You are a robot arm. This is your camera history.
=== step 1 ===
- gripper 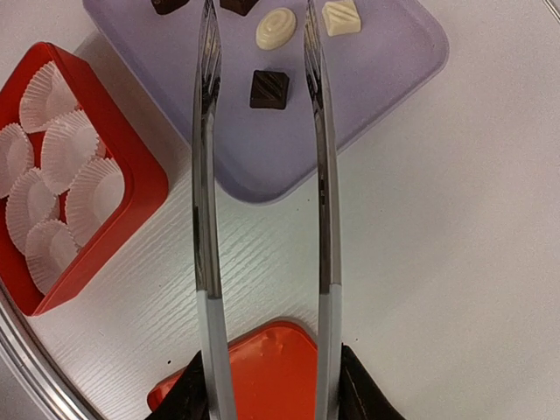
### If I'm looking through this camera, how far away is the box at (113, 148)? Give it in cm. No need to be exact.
18 cm

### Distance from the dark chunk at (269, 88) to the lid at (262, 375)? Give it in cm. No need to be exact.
23 cm

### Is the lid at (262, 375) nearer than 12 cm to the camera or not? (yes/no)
no

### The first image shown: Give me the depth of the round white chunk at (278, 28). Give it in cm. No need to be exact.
20 cm

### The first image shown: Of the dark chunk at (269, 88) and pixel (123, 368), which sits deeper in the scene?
pixel (123, 368)

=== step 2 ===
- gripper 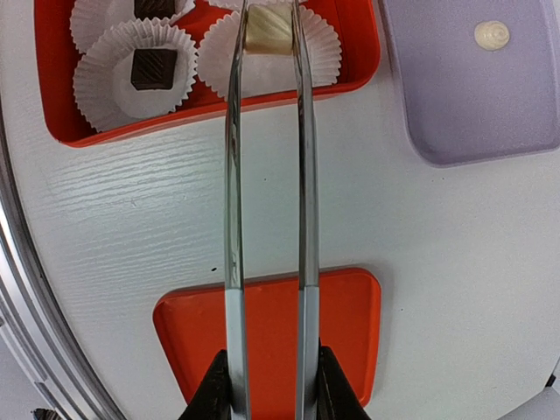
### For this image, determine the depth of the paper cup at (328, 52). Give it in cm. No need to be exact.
16 cm

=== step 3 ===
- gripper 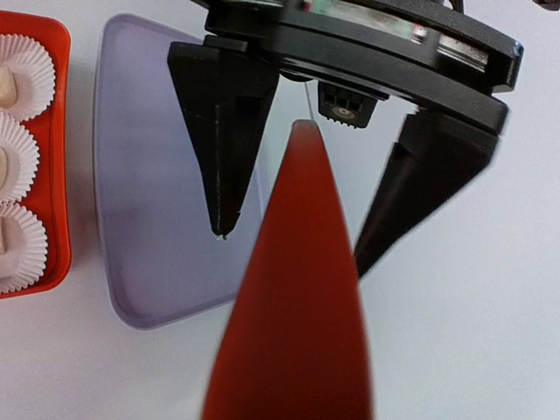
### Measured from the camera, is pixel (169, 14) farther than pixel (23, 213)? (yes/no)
yes

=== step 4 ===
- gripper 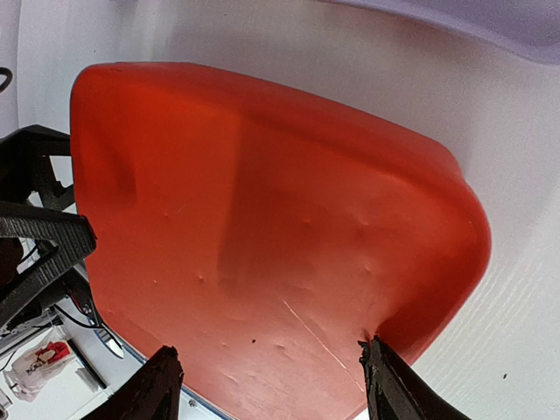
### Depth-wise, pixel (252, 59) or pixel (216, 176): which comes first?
pixel (216, 176)

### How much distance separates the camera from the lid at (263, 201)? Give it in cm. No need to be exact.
9 cm

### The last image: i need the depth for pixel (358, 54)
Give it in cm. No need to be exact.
12 cm

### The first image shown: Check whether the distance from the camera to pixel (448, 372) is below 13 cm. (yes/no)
no

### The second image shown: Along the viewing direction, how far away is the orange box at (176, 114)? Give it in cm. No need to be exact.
14 cm

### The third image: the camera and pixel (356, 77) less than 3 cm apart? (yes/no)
no

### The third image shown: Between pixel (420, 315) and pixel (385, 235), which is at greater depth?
pixel (420, 315)

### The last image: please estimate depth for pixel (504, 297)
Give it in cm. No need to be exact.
12 cm

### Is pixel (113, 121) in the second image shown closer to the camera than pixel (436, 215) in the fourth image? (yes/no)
no

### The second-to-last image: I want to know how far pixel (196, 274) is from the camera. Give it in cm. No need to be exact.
29 cm

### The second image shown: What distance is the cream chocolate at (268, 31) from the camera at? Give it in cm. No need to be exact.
13 cm

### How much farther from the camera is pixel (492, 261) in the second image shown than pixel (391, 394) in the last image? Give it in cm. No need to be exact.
17 cm

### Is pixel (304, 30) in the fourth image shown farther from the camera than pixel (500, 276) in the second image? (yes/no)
no

